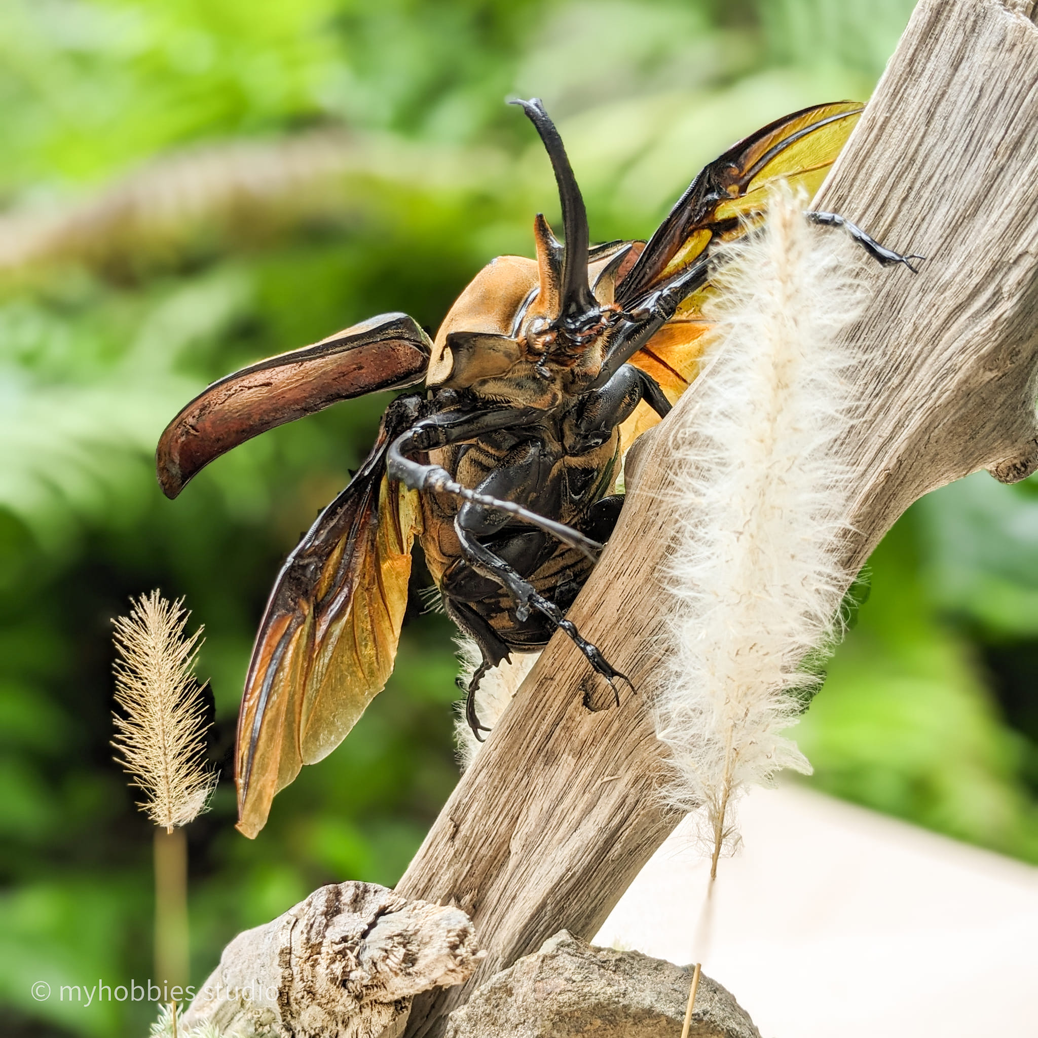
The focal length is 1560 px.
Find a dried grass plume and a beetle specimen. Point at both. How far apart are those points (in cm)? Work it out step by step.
Dried grass plume: at (759, 512), depth ~ 24.0 cm
Beetle specimen: at (484, 442), depth ~ 27.7 cm
Gap across the image ~ 4.5 cm
Depth gap = 27.7 - 24.0 = 3.7 cm
Straight-line distance = sqrt(gap across the image**2 + depth gap**2) = sqrt(4.5**2 + 3.7**2) = 5.8 cm
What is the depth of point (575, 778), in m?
0.274
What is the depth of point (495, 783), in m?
0.282
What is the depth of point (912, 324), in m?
0.254
